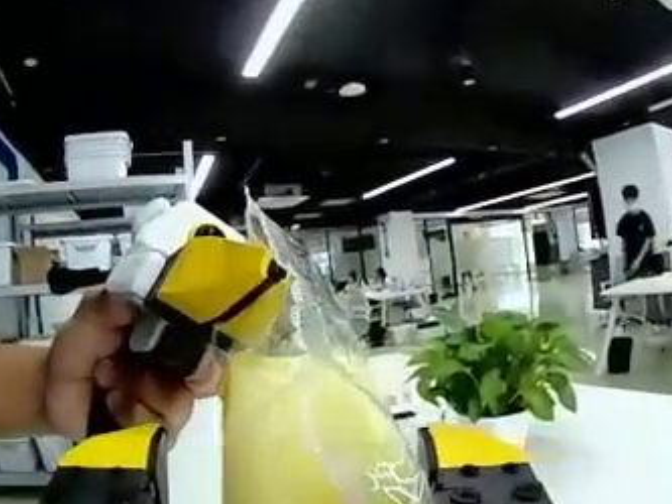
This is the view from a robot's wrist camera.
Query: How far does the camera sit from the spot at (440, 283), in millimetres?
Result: about 5982 mm
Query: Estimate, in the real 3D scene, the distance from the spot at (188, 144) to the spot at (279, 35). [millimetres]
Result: about 859 mm
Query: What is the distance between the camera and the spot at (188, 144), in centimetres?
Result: about 226.6 cm
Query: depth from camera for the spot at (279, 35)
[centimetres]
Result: about 230.4 cm
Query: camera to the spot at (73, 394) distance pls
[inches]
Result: about 8.2 in
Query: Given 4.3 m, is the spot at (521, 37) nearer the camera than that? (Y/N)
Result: Y
